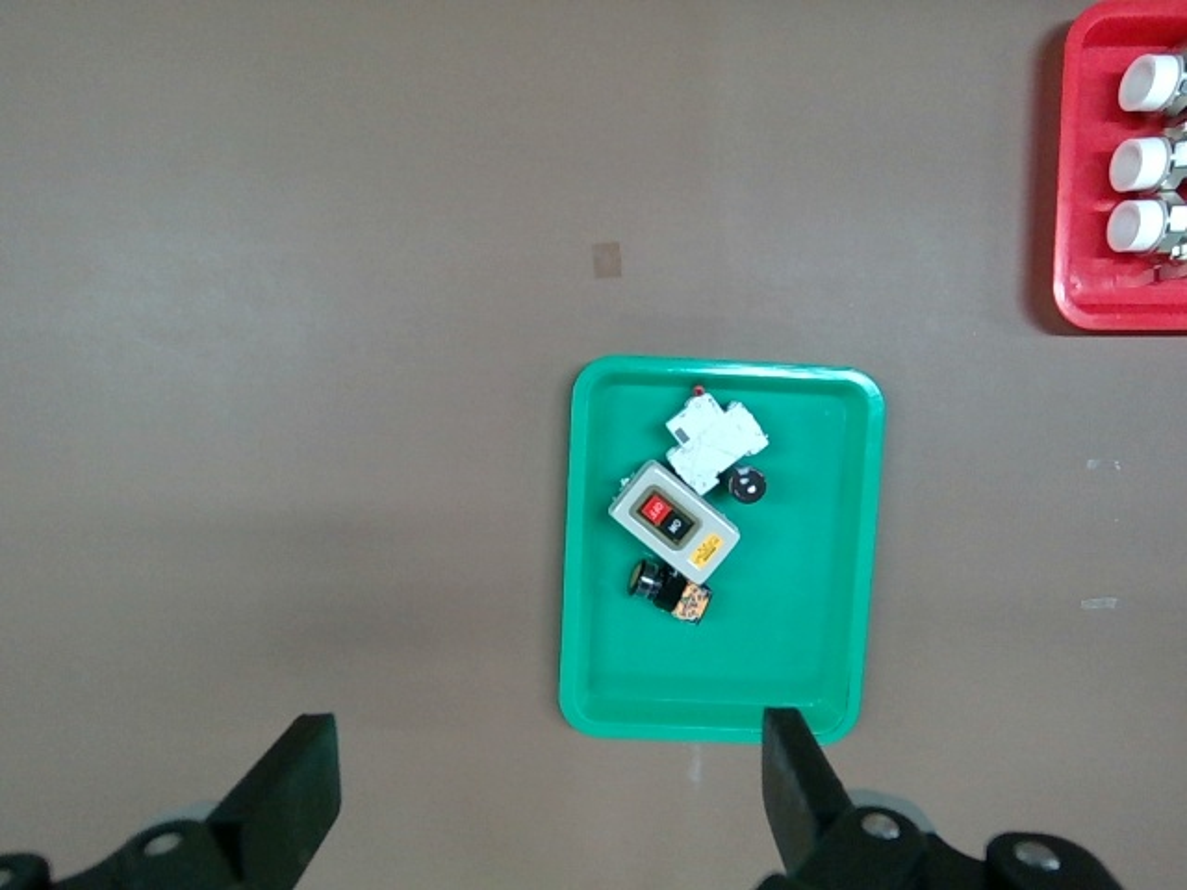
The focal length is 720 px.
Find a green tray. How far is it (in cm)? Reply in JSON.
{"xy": [781, 635], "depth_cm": 64.4}
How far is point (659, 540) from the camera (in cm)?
58.5
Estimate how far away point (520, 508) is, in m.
0.635
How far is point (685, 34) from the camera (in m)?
0.599
